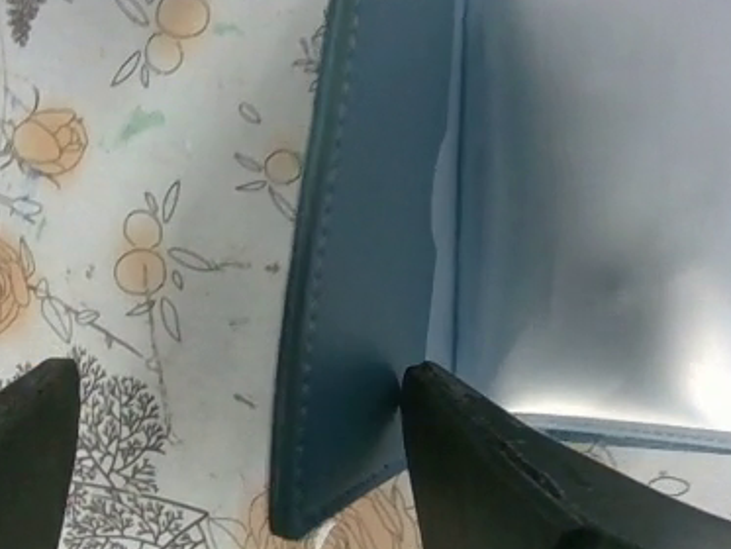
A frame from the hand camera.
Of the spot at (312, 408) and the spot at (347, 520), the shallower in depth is the spot at (312, 408).
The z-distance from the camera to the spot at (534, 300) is 0.178 m.
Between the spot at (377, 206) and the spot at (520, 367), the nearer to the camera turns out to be the spot at (377, 206).
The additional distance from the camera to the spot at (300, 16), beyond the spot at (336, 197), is 0.066 m.
